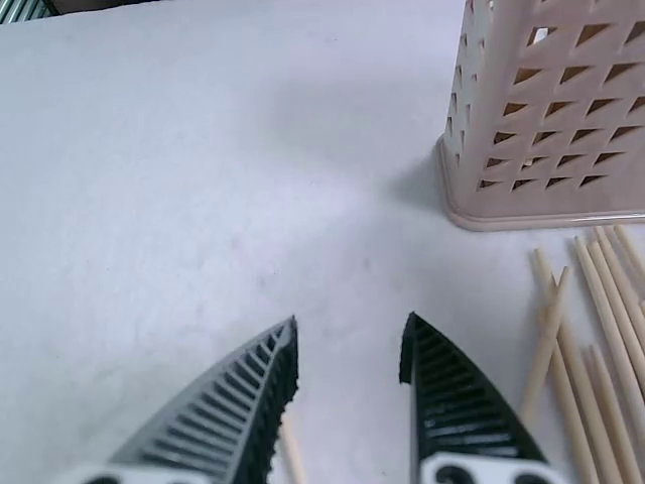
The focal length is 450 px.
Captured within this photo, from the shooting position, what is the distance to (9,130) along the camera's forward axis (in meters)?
0.356

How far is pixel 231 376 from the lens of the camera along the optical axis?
10.1cm

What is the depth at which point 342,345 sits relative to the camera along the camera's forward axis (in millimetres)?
241

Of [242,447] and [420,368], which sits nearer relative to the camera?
[242,447]

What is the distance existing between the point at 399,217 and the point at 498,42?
0.120 meters

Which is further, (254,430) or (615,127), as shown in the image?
(615,127)

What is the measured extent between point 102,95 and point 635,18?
35.7 centimetres

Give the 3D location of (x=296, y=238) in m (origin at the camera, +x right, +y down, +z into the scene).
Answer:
(-0.016, -0.003, 0.279)

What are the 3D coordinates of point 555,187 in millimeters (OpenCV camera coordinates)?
(126, -31, 247)

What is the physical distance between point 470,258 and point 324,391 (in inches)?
4.39

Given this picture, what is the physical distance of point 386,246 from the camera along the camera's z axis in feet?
0.887

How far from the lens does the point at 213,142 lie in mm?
328

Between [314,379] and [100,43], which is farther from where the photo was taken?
[100,43]

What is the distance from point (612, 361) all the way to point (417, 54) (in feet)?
0.837

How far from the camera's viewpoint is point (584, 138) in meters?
0.215

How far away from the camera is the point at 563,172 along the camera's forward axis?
0.775ft

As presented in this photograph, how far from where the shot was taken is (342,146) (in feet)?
1.035
